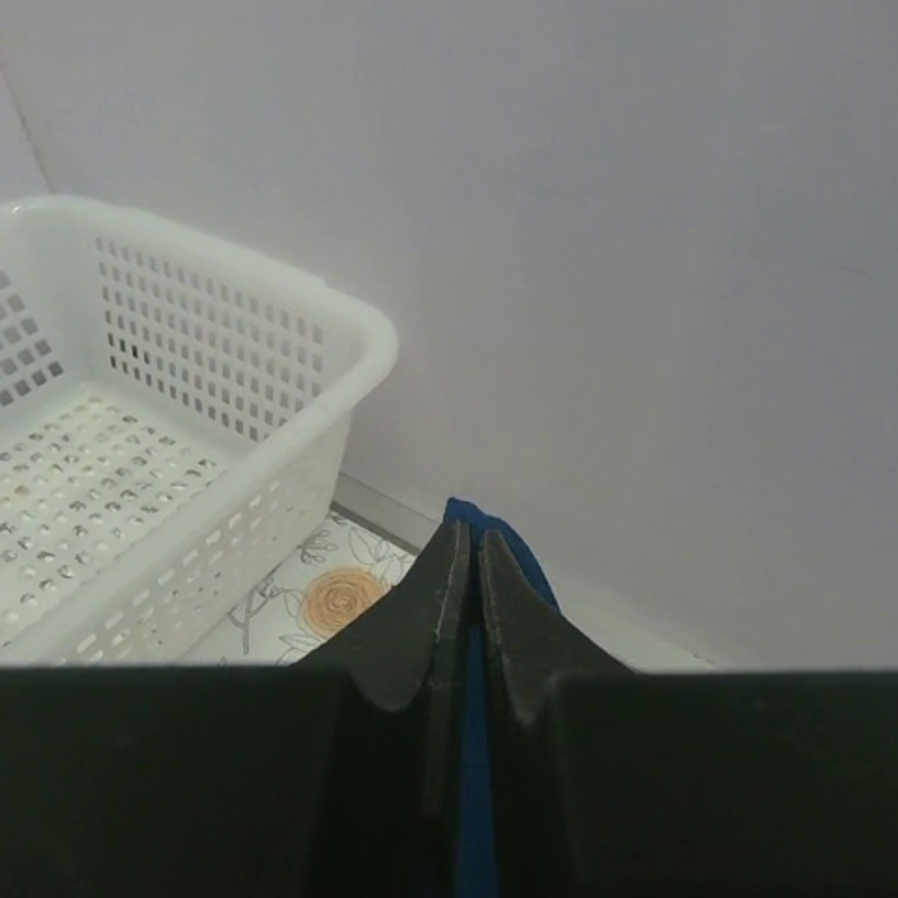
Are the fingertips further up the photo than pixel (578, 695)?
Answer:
Yes
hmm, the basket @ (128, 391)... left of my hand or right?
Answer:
Left
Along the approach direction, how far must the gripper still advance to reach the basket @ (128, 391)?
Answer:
Around 21.7 cm
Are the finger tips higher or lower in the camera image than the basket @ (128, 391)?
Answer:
Lower
